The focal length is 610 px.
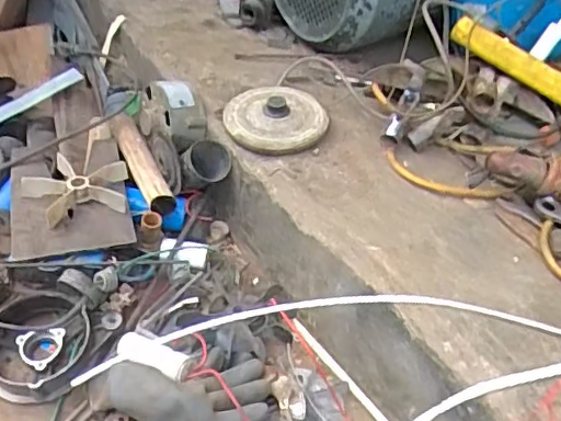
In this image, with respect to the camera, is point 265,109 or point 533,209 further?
point 265,109

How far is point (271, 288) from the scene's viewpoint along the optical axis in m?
0.84

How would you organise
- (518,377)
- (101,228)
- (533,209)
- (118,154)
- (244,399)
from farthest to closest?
(118,154)
(101,228)
(533,209)
(244,399)
(518,377)

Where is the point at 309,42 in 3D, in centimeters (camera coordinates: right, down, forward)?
(4.7, -27.4, 100.1)

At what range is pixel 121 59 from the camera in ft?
3.75

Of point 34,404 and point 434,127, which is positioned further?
point 434,127

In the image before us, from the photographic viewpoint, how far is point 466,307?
0.62 meters

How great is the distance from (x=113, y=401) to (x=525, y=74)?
0.65 m

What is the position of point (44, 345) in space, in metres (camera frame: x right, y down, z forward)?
(-0.288, 0.165, 0.743)

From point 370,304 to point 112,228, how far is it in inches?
14.40

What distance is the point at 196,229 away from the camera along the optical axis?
0.91 m

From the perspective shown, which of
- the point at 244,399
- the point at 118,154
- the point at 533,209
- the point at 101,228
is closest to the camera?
the point at 244,399

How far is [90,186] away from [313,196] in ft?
1.04

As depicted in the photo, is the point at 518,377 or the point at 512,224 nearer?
the point at 518,377

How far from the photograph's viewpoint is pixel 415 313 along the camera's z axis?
0.62 m

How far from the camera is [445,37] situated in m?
0.88

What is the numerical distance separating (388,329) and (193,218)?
36.5 centimetres

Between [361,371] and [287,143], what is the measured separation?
0.31 m

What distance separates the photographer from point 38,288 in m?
0.78

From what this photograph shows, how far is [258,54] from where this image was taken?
40.16 inches

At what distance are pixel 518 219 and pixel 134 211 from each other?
1.699 feet

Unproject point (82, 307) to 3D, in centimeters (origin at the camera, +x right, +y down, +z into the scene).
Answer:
(-23.8, 11.7, 73.4)

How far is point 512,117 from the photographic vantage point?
896 millimetres
